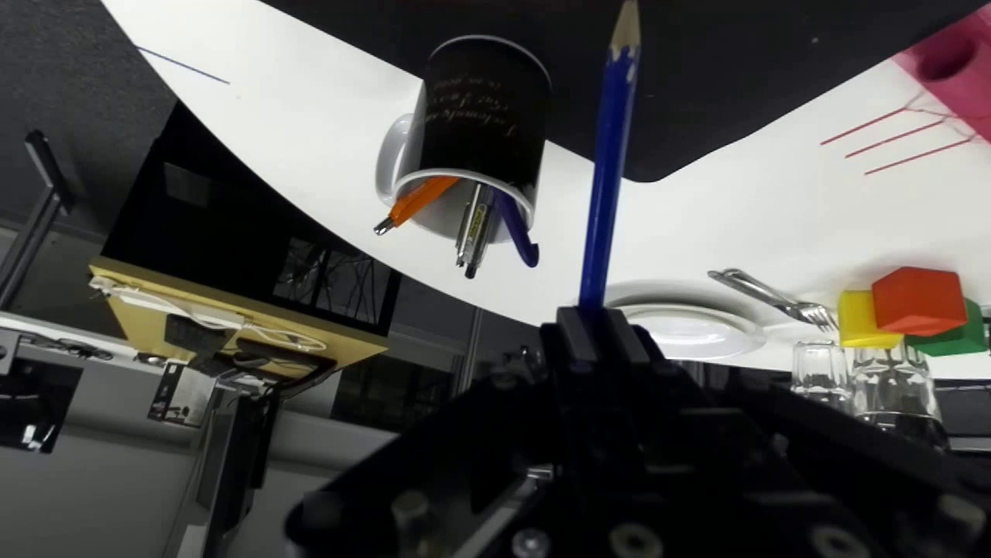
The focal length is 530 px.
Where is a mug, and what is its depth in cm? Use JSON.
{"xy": [469, 136], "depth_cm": 29.5}
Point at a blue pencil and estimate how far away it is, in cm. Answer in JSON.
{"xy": [597, 249], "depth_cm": 15.5}
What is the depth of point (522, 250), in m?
0.33
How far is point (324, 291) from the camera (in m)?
2.68
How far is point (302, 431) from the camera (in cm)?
385.5
